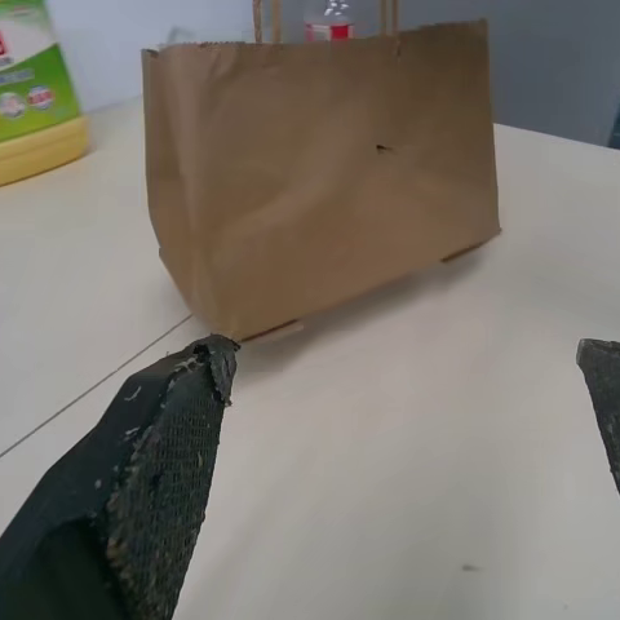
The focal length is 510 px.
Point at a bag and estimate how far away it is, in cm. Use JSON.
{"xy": [318, 171], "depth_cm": 25.0}
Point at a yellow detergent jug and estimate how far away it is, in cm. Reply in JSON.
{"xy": [20, 125], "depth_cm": 46.3}
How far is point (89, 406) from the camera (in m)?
0.28
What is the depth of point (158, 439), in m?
0.07
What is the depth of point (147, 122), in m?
0.24
